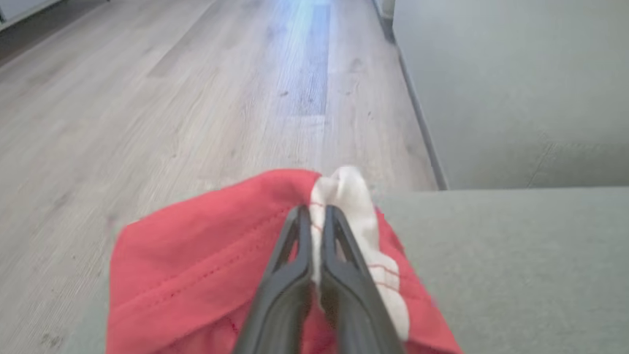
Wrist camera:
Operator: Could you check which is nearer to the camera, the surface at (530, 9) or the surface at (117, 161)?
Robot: the surface at (530, 9)
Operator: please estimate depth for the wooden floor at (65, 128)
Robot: 115.9 centimeters
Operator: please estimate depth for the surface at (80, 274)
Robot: 72.3 centimeters
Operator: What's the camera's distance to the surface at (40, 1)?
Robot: 174.9 centimeters
